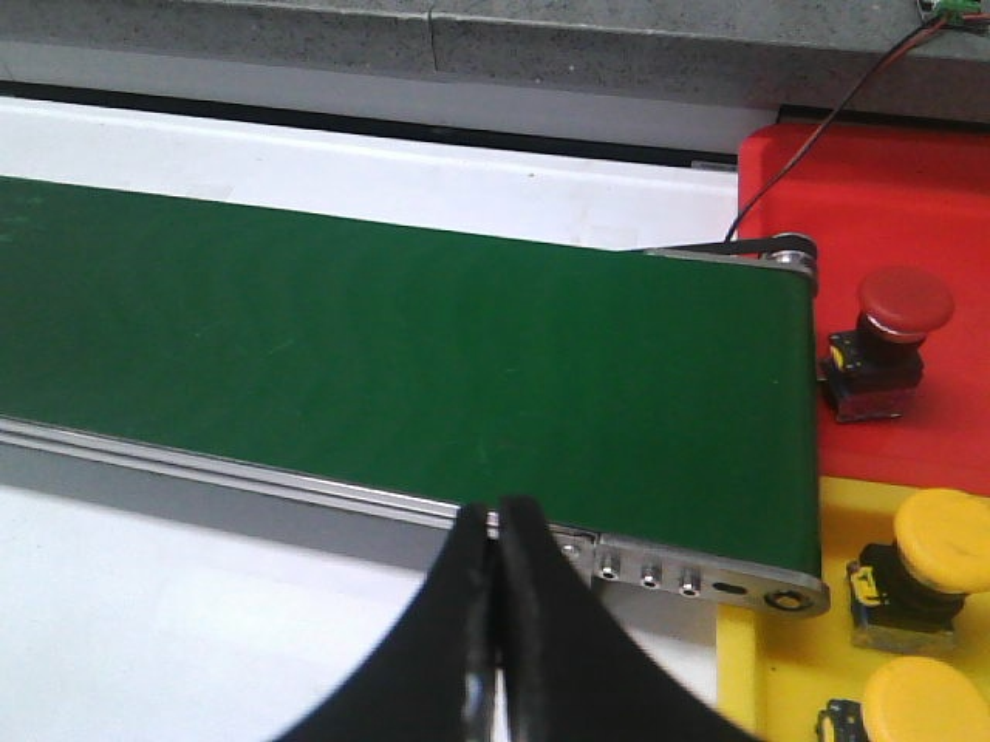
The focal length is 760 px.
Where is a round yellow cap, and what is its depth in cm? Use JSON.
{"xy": [939, 524], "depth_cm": 26.3}
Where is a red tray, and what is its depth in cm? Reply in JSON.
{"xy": [885, 197], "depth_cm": 48.1}
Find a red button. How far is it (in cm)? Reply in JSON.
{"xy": [902, 297], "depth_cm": 33.1}
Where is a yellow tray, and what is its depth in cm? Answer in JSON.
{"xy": [781, 665], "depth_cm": 30.7}
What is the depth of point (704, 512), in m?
0.28
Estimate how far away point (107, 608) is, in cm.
34.1
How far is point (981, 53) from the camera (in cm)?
41.6
